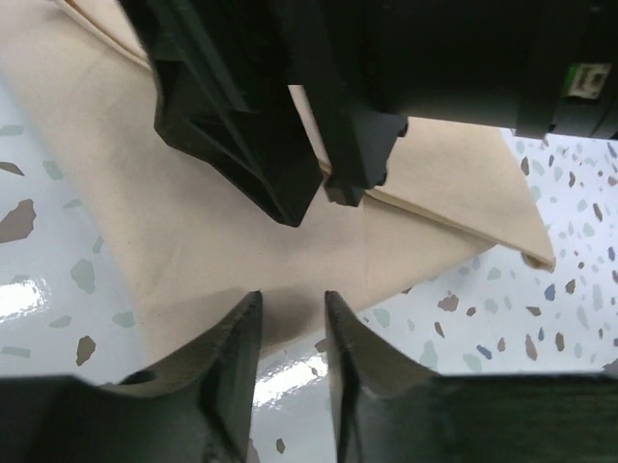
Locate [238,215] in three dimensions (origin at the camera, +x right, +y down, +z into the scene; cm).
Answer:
(-3.5, -0.9, 17.3)

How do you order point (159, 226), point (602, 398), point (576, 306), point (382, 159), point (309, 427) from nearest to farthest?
point (602, 398)
point (382, 159)
point (159, 226)
point (309, 427)
point (576, 306)

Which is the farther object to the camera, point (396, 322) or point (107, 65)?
point (396, 322)

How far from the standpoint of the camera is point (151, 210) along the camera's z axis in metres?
0.16

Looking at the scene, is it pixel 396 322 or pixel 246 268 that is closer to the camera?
pixel 246 268

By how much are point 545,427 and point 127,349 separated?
0.624ft

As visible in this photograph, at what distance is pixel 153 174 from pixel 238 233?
0.04 m

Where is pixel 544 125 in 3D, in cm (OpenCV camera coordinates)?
(4.7, -2.2, 7.7)

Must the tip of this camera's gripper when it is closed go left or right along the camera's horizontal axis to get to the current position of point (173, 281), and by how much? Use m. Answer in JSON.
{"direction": "left", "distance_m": 0.051}

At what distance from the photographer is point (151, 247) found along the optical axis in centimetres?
15.8

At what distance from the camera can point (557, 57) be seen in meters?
0.06

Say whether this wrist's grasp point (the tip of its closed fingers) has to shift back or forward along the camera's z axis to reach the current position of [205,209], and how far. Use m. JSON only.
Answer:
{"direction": "forward", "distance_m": 0.020}

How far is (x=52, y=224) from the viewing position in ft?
0.59

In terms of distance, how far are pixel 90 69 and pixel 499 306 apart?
0.31 m

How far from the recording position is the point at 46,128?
0.17m

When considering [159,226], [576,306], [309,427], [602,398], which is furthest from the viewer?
[576,306]

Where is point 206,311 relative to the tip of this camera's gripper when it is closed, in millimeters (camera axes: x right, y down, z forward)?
(-38, 8, 11)

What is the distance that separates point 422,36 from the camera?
7.1 centimetres

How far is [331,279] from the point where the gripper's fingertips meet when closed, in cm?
3.9

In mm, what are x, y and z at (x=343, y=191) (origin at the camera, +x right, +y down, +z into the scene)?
(8, -13, 111)

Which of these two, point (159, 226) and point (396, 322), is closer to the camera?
point (159, 226)

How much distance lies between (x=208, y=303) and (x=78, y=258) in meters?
0.07

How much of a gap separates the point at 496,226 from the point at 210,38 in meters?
0.21

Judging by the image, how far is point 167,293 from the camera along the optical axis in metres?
0.15

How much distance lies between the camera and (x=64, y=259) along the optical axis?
0.18m

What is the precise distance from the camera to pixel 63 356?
0.556ft

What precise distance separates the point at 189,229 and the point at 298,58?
0.363 feet
